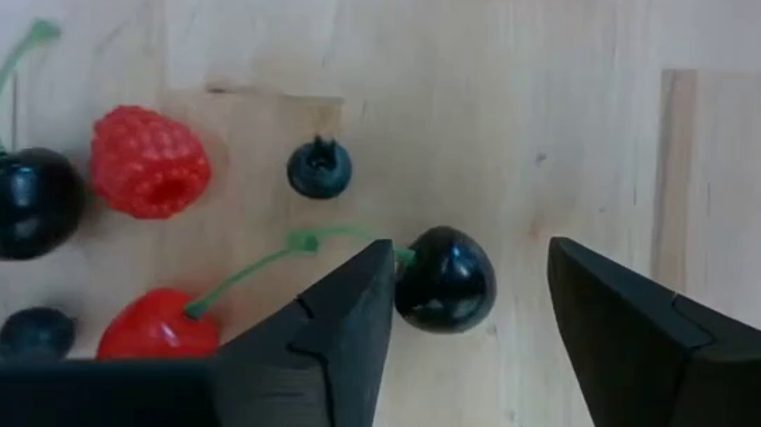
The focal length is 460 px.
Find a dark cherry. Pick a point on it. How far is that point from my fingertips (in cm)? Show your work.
Where the fingertips would meet: at (482, 266), depth ≈ 10.9 cm
Dark cherry: at (443, 277), depth ≈ 10.9 cm
Ahead = object depth - fingertip depth = 10.9 - 10.9 = 0.0 cm
Right of the fingertips ≈ -0.9 cm
Down from the fingertips ≈ 0.3 cm
Distance = √(ahead² + right² + down²) = √(0.0² + (-0.9)² + 0.3²) = 0.9 cm
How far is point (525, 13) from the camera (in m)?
0.123
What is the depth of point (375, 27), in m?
0.119
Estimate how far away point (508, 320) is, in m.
0.129
